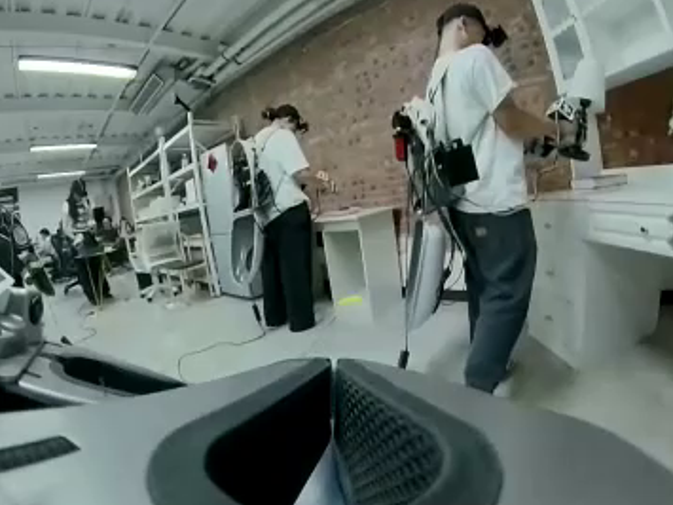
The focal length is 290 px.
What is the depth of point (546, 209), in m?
1.09
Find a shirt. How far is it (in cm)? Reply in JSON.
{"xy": [279, 154], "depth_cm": 175.5}
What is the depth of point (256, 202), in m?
1.77
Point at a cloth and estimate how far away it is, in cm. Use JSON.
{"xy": [476, 82], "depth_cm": 81.7}
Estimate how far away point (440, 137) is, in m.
0.95
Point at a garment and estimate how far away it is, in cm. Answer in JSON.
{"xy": [287, 272], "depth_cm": 186.7}
